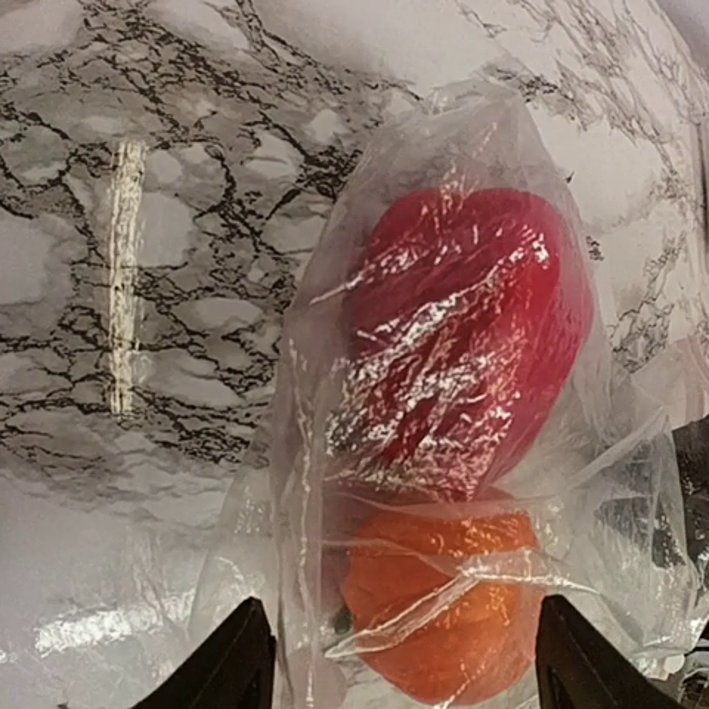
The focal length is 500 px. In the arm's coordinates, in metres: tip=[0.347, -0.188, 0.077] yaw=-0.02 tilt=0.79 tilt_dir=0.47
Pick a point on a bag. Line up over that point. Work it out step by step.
Bag: at (457, 464)
Where the gripper would land: (251, 521)
Error right in the image ≈ 0.041 m
Error up in the image ≈ 0.022 m
Image right, in the arm's axes = (cos(yaw), sin(yaw)) = (cos(-0.02), sin(-0.02)) = (1.000, -0.020)
Image up, in the arm's axes = (-sin(yaw), cos(yaw)) = (0.020, 1.000)
Move = error right · image right + error up · image up = 0.041 · (1.000, -0.020) + 0.022 · (0.020, 1.000) = (0.041, 0.021) m
Goal = tip + move = (0.347, -0.188) + (0.041, 0.021) = (0.388, -0.167) m
Length of the move = √(0.041² + 0.021²) = 0.046 m
Lined up before the move (within 0.02 m)? 0.046 ≥ 0.02, so no
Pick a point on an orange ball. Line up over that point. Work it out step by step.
Orange ball: at (464, 656)
Where the gripper would land: (251, 521)
Error right in the image ≈ 0.034 m
Error up in the image ≈ -0.034 m
Image right, in the arm's axes = (cos(yaw), sin(yaw)) = (cos(-0.02), sin(-0.02)) = (1.000, -0.020)
Image up, in the arm's axes = (-sin(yaw), cos(yaw)) = (0.020, 1.000)
Move = error right · image right + error up · image up = 0.034 · (1.000, -0.020) + (-0.034) · (0.020, 1.000) = (0.033, -0.035) m
Goal = tip + move = (0.347, -0.188) + (0.033, -0.035) = (0.380, -0.223) m
Length of the move = √(0.033² + (-0.035)²) = 0.048 m
Lined up before the move (within 0.02 m)? 0.048 ≥ 0.02, so no
